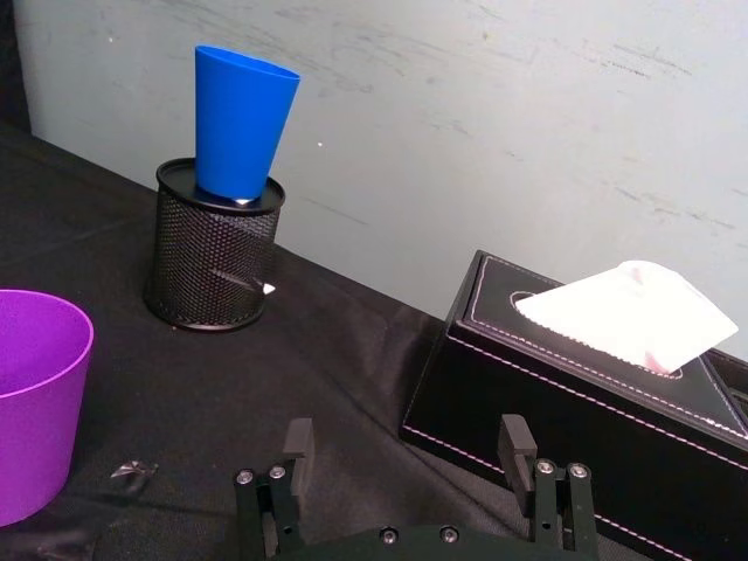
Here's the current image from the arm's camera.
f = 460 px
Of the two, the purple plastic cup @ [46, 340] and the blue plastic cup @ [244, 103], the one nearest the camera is the purple plastic cup.
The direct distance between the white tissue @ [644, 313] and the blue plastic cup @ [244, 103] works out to 10.9 in.
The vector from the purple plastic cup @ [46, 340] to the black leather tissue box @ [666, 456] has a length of 12.3 in.
